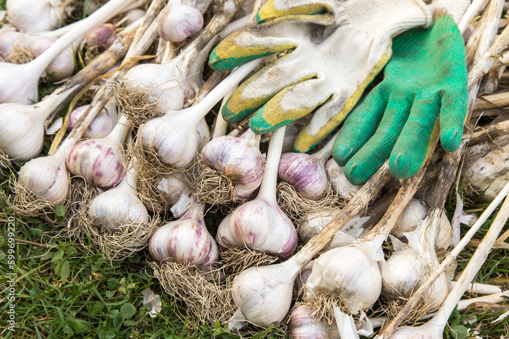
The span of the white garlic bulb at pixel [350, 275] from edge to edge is 5 cm.
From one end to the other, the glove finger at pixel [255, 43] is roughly 8 cm.
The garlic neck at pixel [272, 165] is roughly 1 cm across.
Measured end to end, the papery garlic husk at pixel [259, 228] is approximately 6 cm.
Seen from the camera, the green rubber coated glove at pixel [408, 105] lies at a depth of 36 cm.
